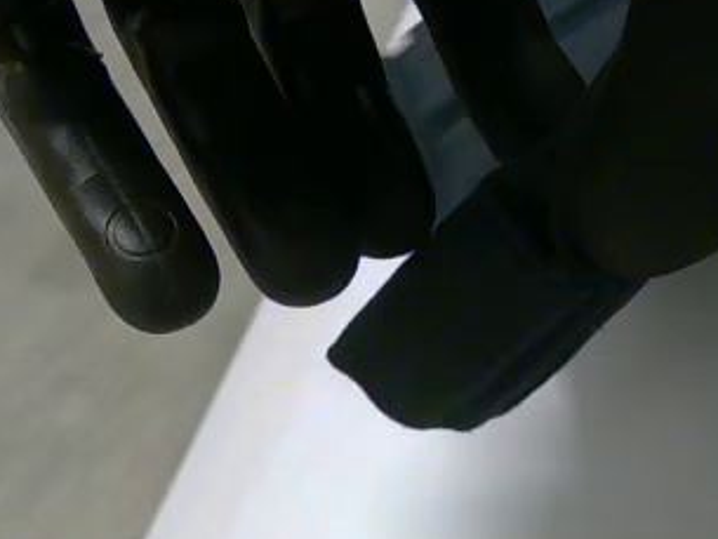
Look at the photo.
Comparing how far the point at column 17, row 170 and the point at column 653, row 530 are from the camera, the nearer is the point at column 653, row 530.
The camera sees the point at column 234, row 361 at a depth of 54 centimetres.
From the camera, the point at column 22, row 175 is more distant than the point at column 601, row 537 by 37 centimetres.
